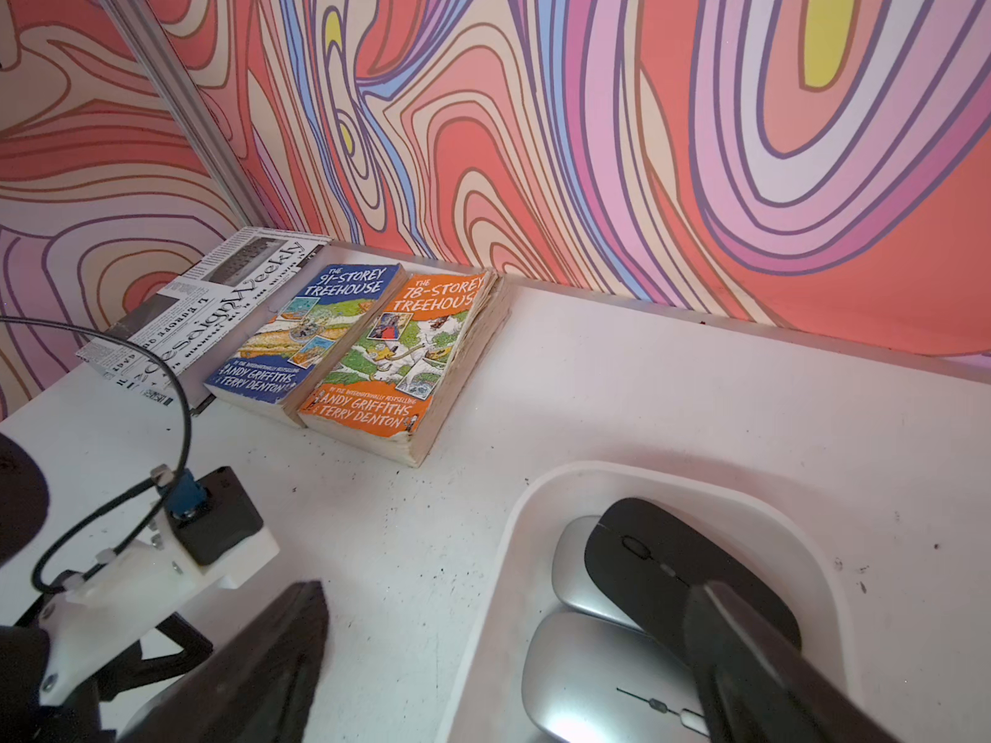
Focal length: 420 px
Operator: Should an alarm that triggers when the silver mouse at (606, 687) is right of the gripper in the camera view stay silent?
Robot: no
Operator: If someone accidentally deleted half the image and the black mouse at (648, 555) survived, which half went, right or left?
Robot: left
